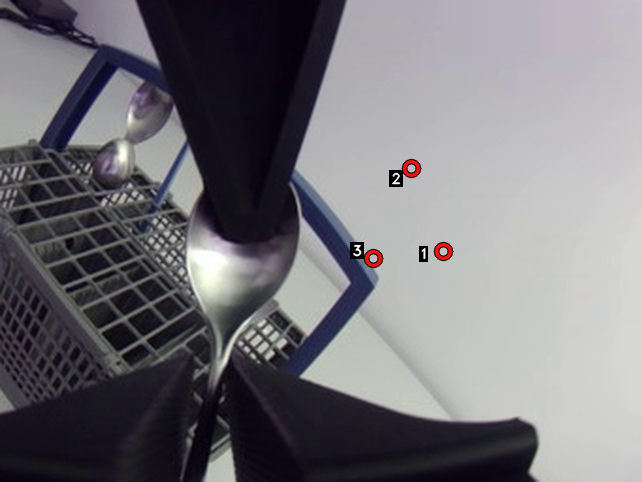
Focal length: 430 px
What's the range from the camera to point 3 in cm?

72.7cm

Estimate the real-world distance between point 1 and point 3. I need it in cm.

12.0cm

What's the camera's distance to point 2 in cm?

69.0cm

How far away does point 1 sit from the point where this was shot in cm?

68.8cm

